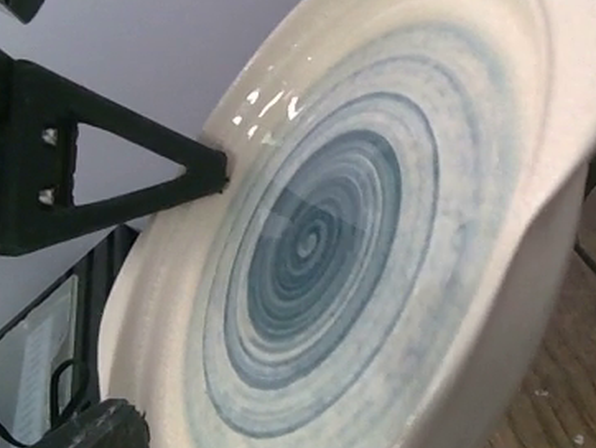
Find the depth of the point at <371, 58>. In m, please.
0.199 meters
Ranking the point at <588, 112> and the point at <509, 172> by distance from the camera, which comes out farther?
the point at <509, 172>
By what amount is the point at <256, 445> deeper than the point at <407, 353>, in m?
0.031 meters
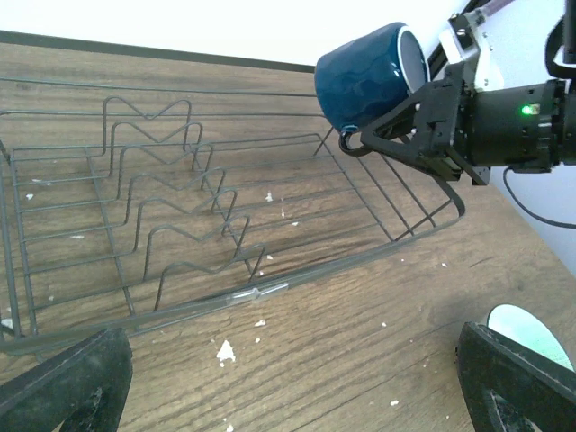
Find the depth of the point at <336, 66>. In m, please.
0.329 meters
Ranking the point at <418, 366> and the point at <553, 380> by distance from the camera, which comes out farther?
the point at <418, 366>
By what amount is the point at <224, 116> deeper than the point at <256, 252>, in m?
0.119 meters
